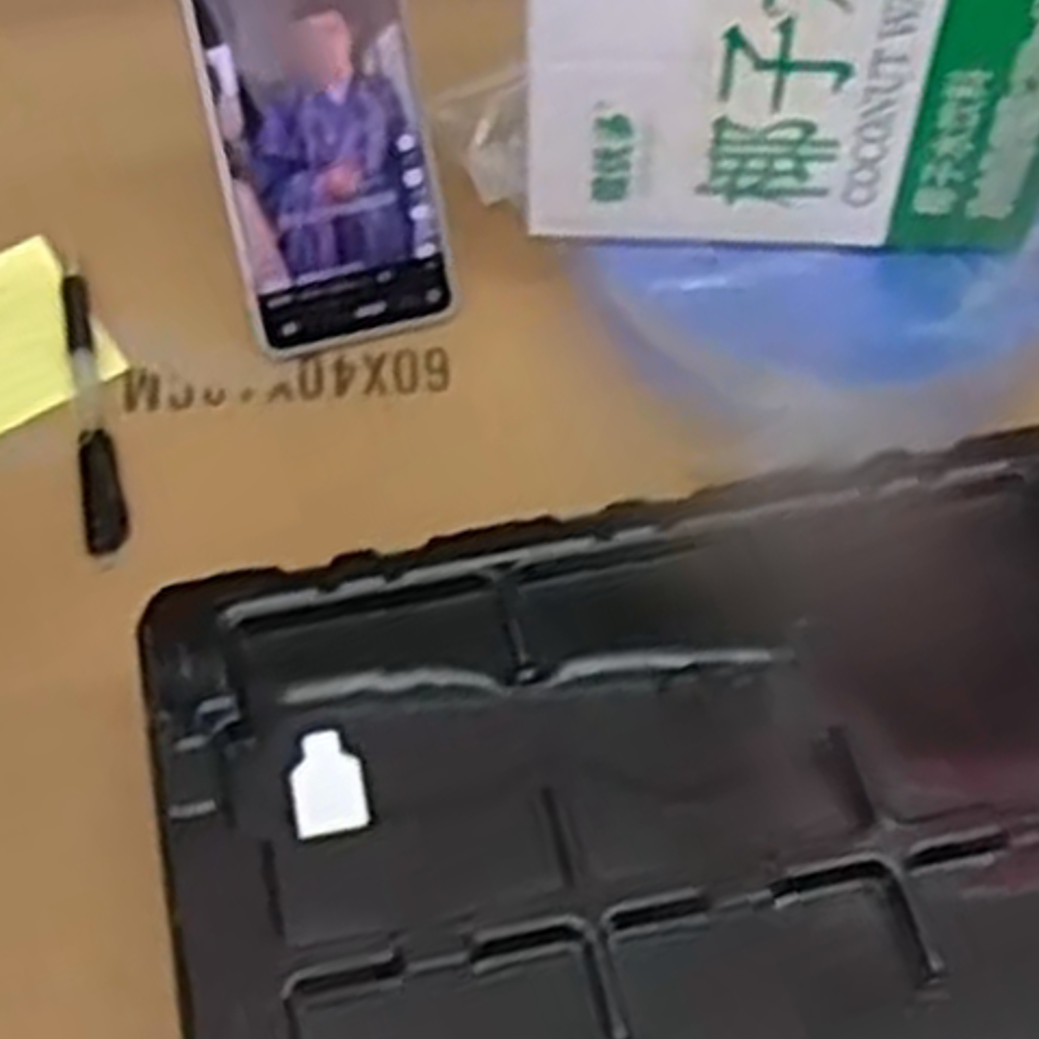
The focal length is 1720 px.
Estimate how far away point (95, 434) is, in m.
0.63
